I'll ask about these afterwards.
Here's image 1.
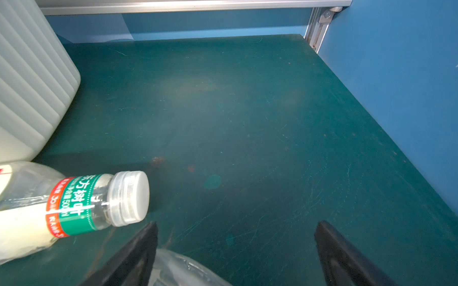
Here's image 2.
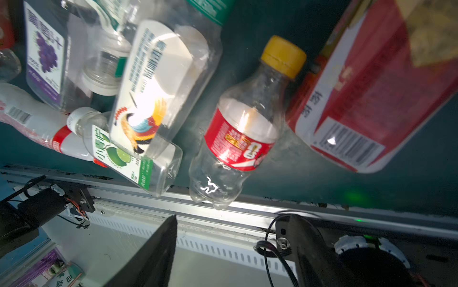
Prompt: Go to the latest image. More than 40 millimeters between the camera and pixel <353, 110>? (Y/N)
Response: Y

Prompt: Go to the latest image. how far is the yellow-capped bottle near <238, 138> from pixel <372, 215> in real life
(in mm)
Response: 181 millimeters

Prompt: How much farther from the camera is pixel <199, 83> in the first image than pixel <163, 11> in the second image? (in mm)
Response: 173 millimeters

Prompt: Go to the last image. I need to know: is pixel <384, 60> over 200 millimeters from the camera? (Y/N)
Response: N

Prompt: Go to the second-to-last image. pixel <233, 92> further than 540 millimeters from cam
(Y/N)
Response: N

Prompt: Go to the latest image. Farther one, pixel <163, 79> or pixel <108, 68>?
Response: pixel <108, 68>

